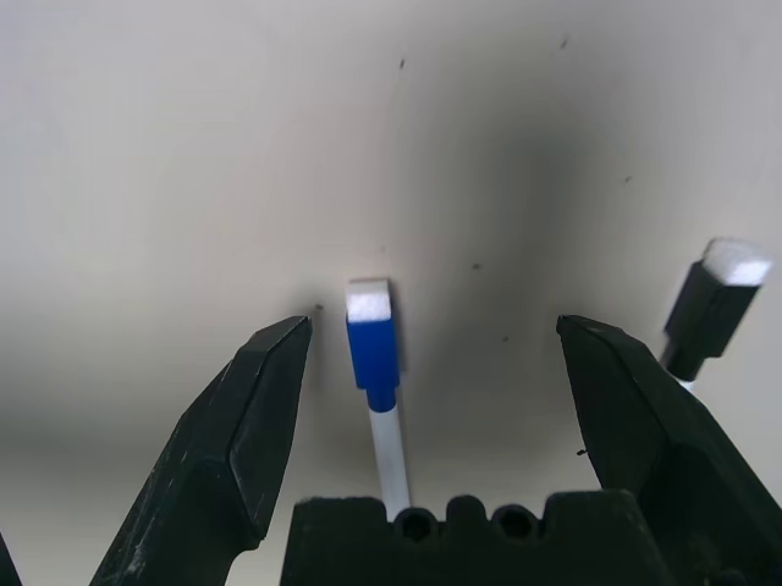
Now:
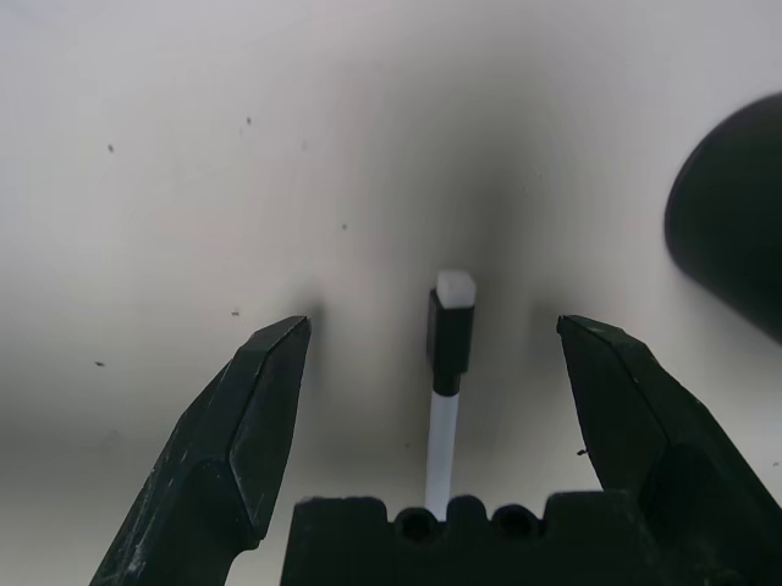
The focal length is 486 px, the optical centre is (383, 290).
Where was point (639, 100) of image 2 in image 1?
out of view
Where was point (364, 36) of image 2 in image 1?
out of view
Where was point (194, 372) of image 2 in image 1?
[433, 326]
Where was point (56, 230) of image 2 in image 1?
[341, 155]
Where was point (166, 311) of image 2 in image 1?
[426, 257]
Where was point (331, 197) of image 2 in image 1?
[646, 145]
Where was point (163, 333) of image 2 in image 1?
[414, 281]
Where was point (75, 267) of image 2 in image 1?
[347, 199]
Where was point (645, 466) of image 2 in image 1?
on the gripper
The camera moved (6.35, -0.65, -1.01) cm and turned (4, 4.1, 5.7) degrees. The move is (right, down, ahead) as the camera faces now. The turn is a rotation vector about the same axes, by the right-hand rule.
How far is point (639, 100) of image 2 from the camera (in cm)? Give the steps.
Match in image 1: out of view, so can't triangulate
Depth by eye ≈ 12.6 cm
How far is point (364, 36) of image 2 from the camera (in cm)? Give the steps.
Match in image 1: out of view, so can't triangulate
Depth by eye ≈ 11.2 cm
